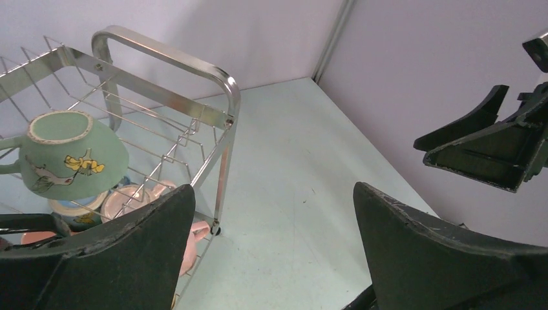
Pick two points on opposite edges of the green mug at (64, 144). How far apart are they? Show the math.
Actual size ~ 8.4 cm
Opposite edges: (64, 111), (64, 199)
Size in the image = 199 - 111 = 88 px
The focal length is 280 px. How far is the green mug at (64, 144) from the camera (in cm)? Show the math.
Distance from the camera = focal length * actual size / size in the image = 280 * 8.4 / 88 = 26.7 cm
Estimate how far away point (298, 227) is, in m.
0.697
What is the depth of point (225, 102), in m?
0.910
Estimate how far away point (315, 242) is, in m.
0.682
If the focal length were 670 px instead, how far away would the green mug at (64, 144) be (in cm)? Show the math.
Distance from the camera = focal length * actual size / size in the image = 670 * 8.4 / 88 = 64.0 cm
